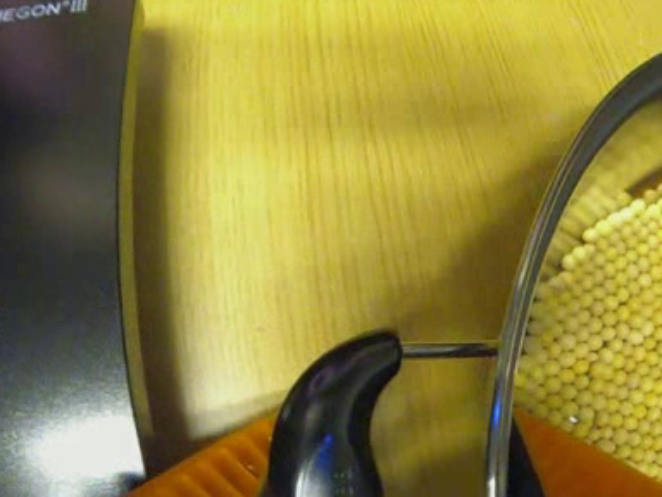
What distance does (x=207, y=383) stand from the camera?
161 millimetres

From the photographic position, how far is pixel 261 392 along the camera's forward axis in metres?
0.162

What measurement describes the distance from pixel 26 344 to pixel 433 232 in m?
0.131

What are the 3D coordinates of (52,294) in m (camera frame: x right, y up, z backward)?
(-0.065, -0.013, -0.117)

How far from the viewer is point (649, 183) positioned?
0.564 ft

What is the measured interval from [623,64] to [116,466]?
26.3cm

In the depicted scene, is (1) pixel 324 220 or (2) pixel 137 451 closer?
(2) pixel 137 451

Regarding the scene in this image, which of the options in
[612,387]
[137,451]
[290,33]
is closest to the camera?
[137,451]

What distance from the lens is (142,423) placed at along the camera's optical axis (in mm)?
119

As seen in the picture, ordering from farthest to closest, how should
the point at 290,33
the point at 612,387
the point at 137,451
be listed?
1. the point at 290,33
2. the point at 612,387
3. the point at 137,451

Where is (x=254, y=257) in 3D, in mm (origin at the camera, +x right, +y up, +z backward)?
(-24, -4, -173)

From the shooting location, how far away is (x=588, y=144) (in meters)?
0.105

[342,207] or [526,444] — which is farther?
[342,207]

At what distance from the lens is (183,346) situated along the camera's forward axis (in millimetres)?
163

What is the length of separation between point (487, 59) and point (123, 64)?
14.4 centimetres

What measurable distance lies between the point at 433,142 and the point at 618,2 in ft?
0.502

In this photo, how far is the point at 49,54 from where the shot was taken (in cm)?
13.3

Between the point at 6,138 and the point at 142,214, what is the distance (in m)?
0.057

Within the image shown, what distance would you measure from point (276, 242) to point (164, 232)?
3.6 cm

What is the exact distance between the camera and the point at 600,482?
95mm

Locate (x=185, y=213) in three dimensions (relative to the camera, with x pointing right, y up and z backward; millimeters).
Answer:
(-47, 12, -174)

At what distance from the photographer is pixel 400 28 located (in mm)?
206

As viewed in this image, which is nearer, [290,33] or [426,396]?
[426,396]
